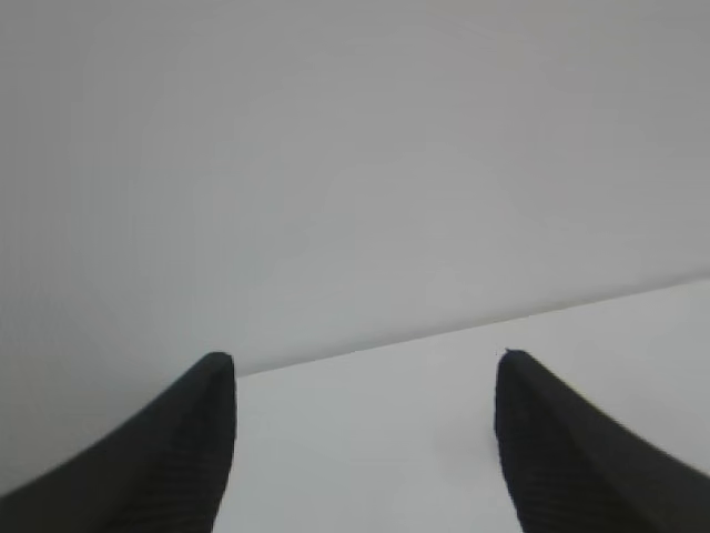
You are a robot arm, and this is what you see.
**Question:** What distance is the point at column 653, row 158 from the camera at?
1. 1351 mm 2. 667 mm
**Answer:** 2. 667 mm

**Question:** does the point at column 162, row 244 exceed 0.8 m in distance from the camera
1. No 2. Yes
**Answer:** 1. No

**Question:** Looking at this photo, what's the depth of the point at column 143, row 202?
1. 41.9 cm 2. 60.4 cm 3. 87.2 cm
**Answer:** 2. 60.4 cm

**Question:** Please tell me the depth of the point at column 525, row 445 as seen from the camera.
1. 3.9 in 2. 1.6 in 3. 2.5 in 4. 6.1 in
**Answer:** 1. 3.9 in

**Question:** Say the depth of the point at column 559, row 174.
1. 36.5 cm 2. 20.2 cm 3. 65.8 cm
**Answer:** 3. 65.8 cm

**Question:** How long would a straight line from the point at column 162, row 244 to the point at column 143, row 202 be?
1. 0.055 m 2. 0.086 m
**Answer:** 1. 0.055 m

